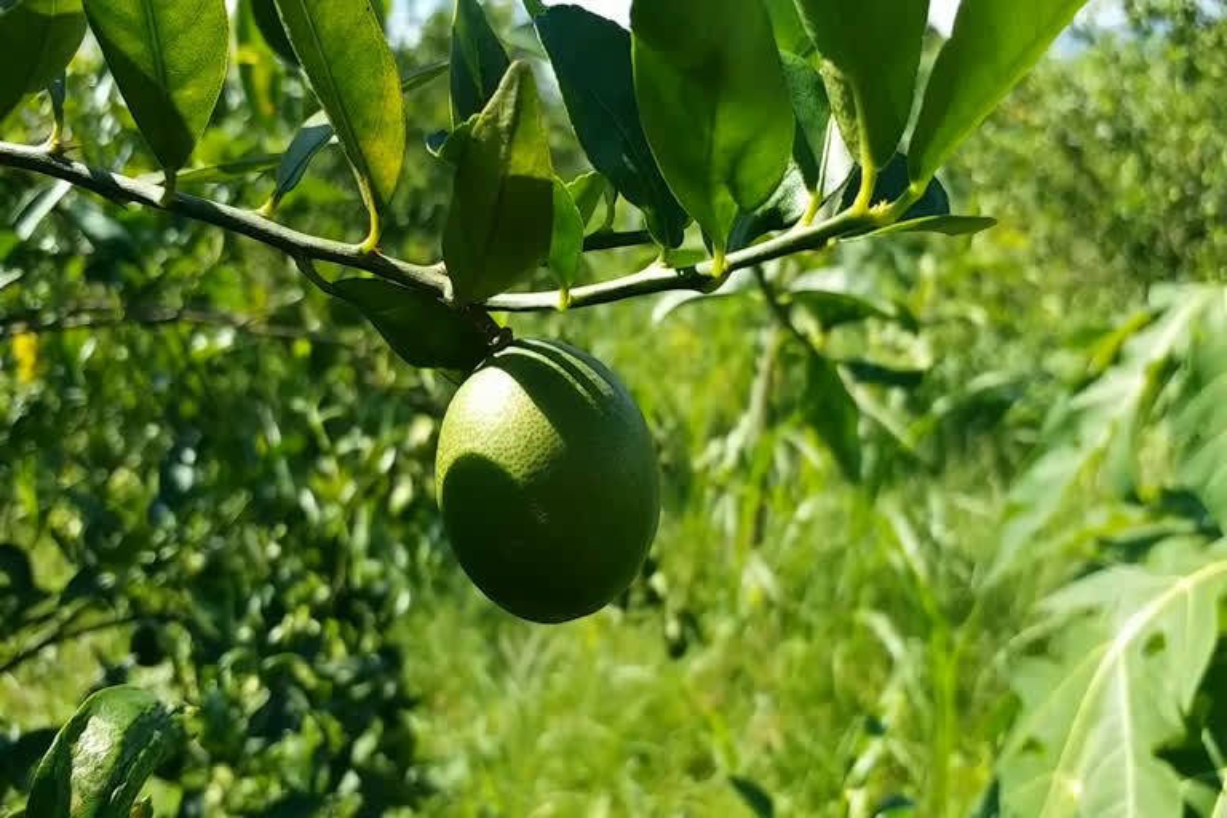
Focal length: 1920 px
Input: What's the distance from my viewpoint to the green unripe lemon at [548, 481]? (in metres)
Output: About 0.448 m from the camera.
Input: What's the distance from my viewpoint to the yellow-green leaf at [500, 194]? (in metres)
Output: About 0.410 m from the camera.
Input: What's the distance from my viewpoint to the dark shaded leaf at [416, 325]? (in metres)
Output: About 0.446 m from the camera.
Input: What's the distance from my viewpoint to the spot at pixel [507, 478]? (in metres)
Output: About 0.449 m from the camera.
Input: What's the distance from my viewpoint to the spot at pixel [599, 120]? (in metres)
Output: About 0.452 m from the camera.
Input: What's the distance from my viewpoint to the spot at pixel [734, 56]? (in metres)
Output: About 0.399 m from the camera.
